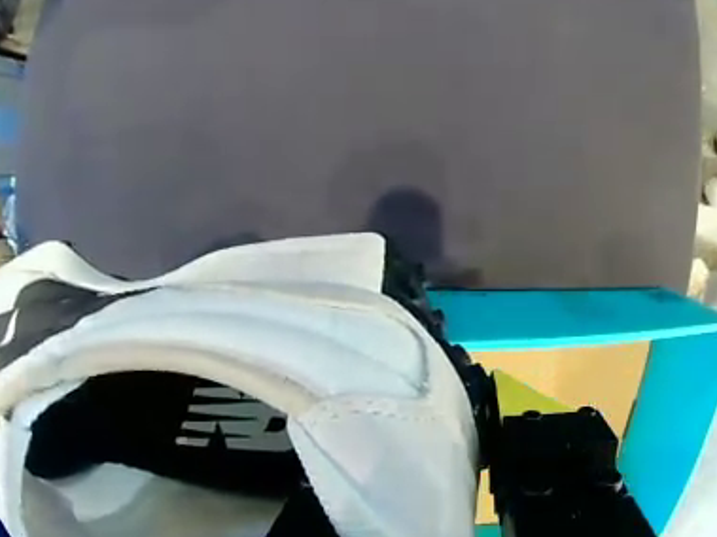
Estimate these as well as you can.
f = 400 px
From the lens, the surface at (695, 388) is about 293mm away.
The distance between the lens and the surface at (682, 16) is 289mm.
Between the surface at (693, 394) and the surface at (661, 358), the greater distance from the camera belongs to the surface at (661, 358).
